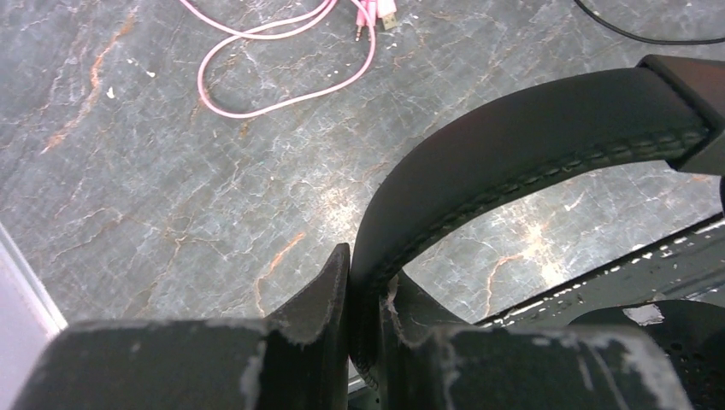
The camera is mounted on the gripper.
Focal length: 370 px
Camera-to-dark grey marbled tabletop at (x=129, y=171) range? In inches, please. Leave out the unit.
15.0
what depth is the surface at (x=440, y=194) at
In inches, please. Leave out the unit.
3.1
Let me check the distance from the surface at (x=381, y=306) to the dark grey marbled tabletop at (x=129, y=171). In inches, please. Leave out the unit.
15.3
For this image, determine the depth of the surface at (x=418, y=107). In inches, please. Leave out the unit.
14.0
